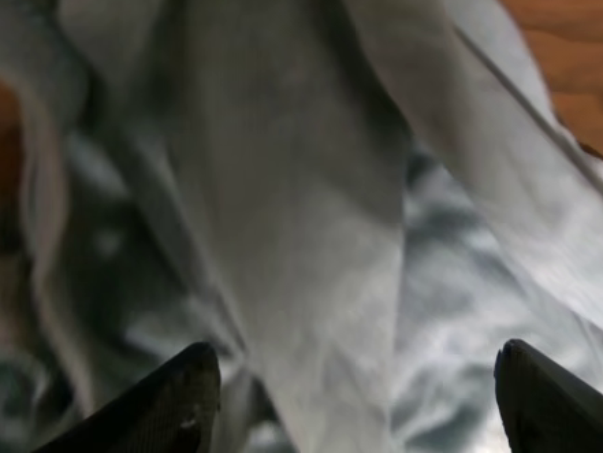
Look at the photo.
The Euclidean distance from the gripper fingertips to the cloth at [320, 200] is 42 mm.
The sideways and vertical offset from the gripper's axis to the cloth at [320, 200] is 9 mm left and 23 mm up.
